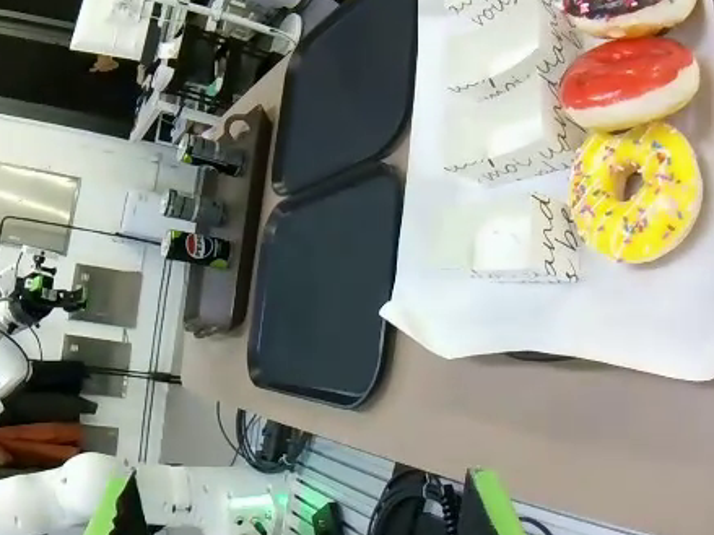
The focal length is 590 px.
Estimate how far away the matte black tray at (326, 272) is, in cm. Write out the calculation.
Real size: about 26.1 cm
Opposite edges: (311, 399), (335, 179)
Size in pixels = sqrt((335 - 311)^2 + (399 - 179)^2) = 221 px
Depth = focal length * real size / size in pixels = 590 * 26.1 / 221 = 69.7 cm
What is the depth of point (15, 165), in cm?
399.9
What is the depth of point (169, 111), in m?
3.234
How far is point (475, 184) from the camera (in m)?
0.446
